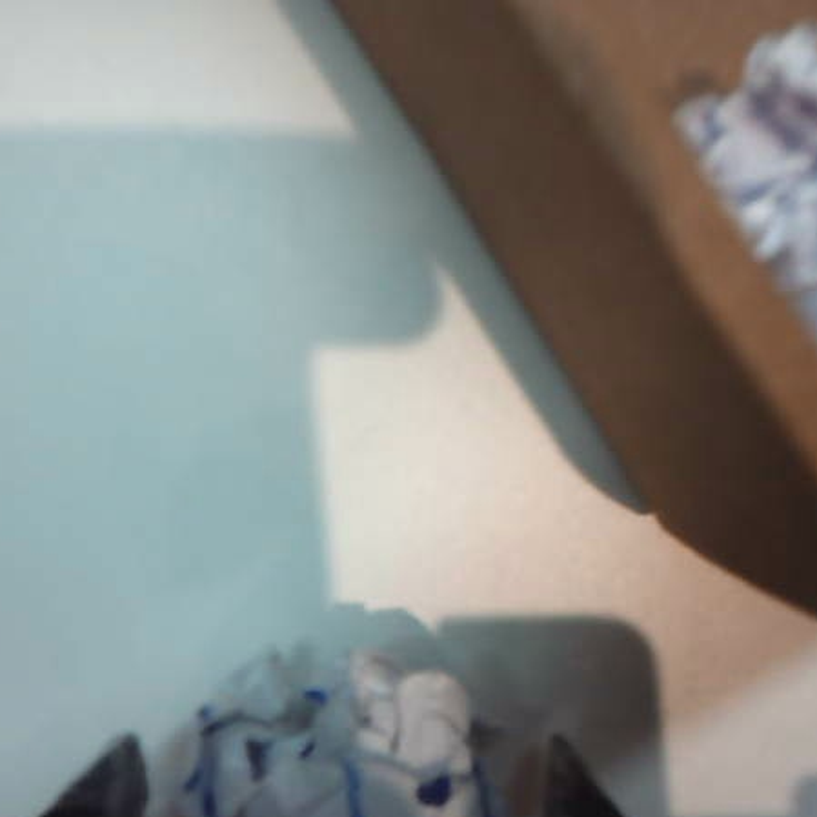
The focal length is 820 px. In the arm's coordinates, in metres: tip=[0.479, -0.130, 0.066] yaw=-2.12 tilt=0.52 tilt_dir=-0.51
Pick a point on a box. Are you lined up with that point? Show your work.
Box: pixel (539, 100)
Where the gripper would land: (342, 769)
Gap right in the image ≈ 0.017 m
Gap up in the image ≈ 0.063 m
Image right, in the arm's axes = (cos(yaw), sin(yaw)) = (cos(-2.12), sin(-2.12)) = (-0.522, -0.853)
Image up, in the arm's axes = (-sin(yaw), cos(yaw)) = (0.853, -0.522)
Move = gap right × image right + gap up × image up = 0.017 × (-0.522, -0.853) + 0.063 × (0.853, -0.522) = (0.045, -0.047) m
New position = tip + move = (0.479, -0.130) + (0.045, -0.047) = (0.524, -0.177) m
Length of the move = √(0.045² + (-0.047)²) = 0.065 m
Lined up (within 0.02 m)? 0.065 ≥ 0.02, so no
